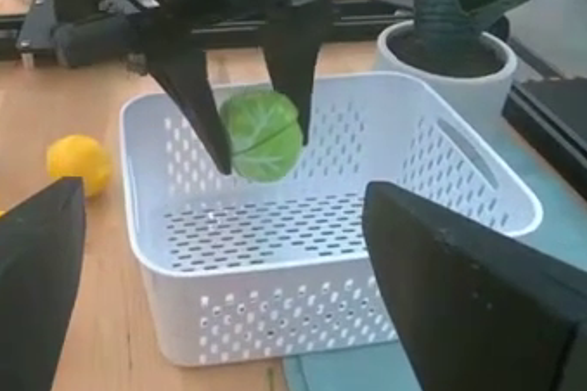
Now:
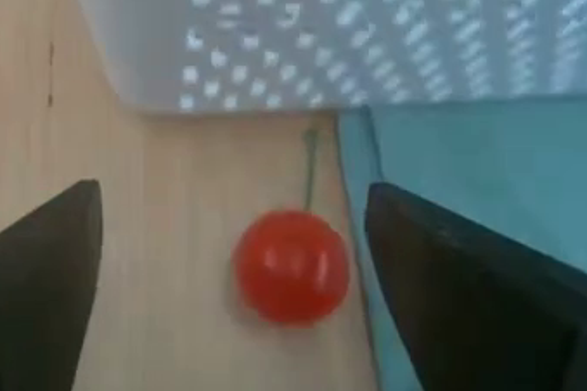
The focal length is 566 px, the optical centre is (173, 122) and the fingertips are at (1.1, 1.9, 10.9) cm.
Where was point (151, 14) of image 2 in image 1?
[184, 314]
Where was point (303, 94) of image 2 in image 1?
[259, 348]
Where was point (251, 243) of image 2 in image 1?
out of view
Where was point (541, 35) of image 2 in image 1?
[364, 312]
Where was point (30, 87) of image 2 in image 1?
[119, 358]
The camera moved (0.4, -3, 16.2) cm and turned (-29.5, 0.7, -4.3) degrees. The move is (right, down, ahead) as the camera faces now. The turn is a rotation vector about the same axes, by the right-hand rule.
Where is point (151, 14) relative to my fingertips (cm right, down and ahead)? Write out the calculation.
Same point in image 1: (184, 314)
Lens distortion: small, but the parallax is too slight for a reliable depth
Depth by eye ≈ 10.3 cm
Right of the camera = (x - centre x) · depth / focal length = (151 - 173) · 10.3 / 566 = -0.4 cm
Down from the camera = (y - centre y) · depth / focal length = (14 - 122) · 10.3 / 566 = -2.0 cm
From the fingertips = (right, down, depth) - fingertips = (-0.4, -2.0, 10.3) - (1.1, 1.9, 10.9) = (-1.5, -3.9, -0.6) cm
Would closing now pinch that exact spot? no
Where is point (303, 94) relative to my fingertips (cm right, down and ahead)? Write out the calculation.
Same point in image 1: (259, 348)
Lens distortion: small
Corrected for the turn = (259, 348) rotated by (29.5, -0.7, 4.3) degrees = (241, 50)
Shift in x = 241 - 303 = -62 px
Pixels from centre = 241 - 173 = 68 px
Depth = (focal length · move right - pixels from centre · move ahead) / shift = (566 · 0.4 - 68 · 16.2) / (-62) = (226.4 - 1101.6) / (-62) = -875.2 / (-62) = 14.1 cm
Right of the camera = (x - centre x) · depth / focal length = (303 - 173) · 14.1 / 566 = 3.2 cm
Down from the camera = (y - centre y) · depth / focal length = (94 - 122) · 14.1 / 566 = -0.7 cm
From the fingertips = (right, down, depth) - fingertips = (3.2, -0.7, 14.1) - (1.1, 1.9, 10.9) = (2.1, -2.6, 3.2) cm
Would closing now pinch that exact spot? no
